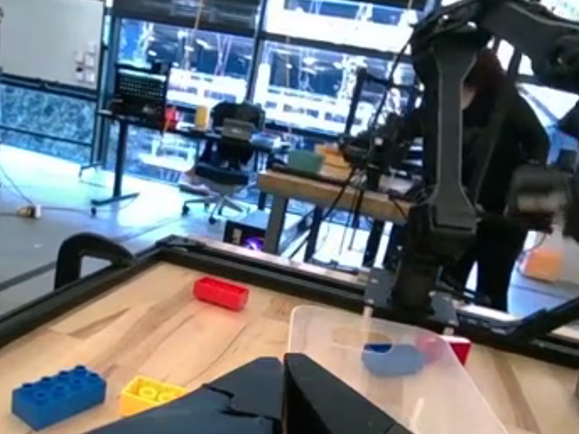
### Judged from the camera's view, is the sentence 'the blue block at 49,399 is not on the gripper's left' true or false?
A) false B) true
A

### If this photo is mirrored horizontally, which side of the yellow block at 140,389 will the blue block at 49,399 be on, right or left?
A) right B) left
A

